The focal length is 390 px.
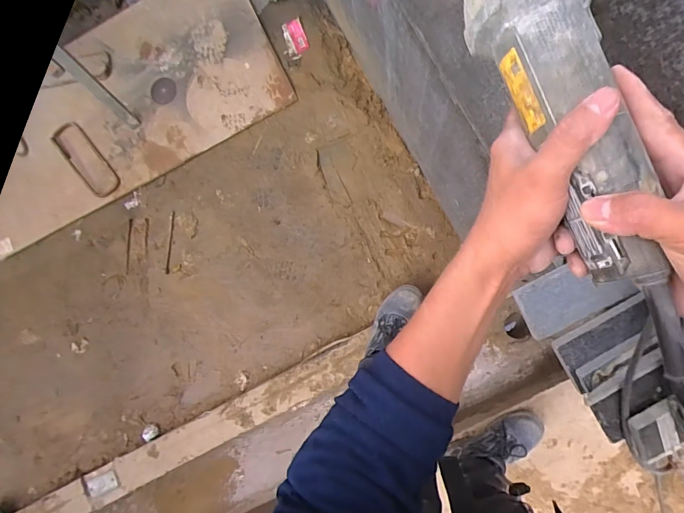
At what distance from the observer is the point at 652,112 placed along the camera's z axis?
237 millimetres

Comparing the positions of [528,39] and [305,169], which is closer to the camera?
[528,39]

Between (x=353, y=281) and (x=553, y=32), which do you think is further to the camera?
(x=353, y=281)

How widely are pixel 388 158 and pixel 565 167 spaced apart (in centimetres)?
110.1

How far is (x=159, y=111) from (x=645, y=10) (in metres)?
1.512

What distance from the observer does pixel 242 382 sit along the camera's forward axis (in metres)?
1.348

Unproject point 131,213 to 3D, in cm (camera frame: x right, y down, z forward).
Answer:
(-79.1, -16.1, 148.2)

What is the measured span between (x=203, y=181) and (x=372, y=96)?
66.0cm

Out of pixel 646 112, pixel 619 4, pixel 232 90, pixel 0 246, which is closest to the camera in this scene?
pixel 646 112

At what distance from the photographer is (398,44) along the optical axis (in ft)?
2.735

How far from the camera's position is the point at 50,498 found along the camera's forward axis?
54.17 inches

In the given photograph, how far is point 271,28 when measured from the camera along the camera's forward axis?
4.581 feet

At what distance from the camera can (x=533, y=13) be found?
24.6cm

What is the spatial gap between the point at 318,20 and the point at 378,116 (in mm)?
413

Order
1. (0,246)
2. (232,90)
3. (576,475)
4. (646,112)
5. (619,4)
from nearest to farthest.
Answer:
(646,112) < (619,4) < (576,475) < (232,90) < (0,246)

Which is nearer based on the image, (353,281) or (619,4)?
(619,4)

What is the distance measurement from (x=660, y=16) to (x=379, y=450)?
13.57 inches

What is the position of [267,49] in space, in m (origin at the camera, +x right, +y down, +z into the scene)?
(-0.263, -0.732, 1.398)

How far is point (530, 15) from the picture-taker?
0.809 feet

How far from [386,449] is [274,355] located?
1114 millimetres

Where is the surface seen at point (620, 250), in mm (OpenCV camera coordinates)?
(165, -4, 234)

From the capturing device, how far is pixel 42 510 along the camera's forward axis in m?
1.342

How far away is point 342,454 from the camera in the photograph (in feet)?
0.886
